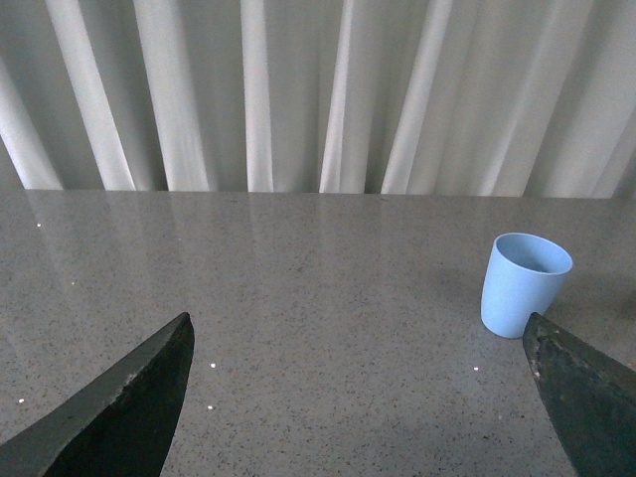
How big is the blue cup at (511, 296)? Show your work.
Real size ≈ 11.7 cm
Endpoints: (494, 332), (541, 237)
Size in the image = sqrt((541 - 494)^2 + (332 - 237)^2) = 106 px
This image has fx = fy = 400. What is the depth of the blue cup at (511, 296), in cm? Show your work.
Distance = focal length * real size / size in the image = 400 * 11.7 / 106 = 44.2 cm
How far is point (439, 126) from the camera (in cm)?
67.4
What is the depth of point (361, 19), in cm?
57.3
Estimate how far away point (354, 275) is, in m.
0.54
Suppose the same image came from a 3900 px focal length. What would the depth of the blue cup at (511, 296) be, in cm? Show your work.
Distance = focal length * real size / size in the image = 3900 * 11.7 / 106 = 430.5 cm
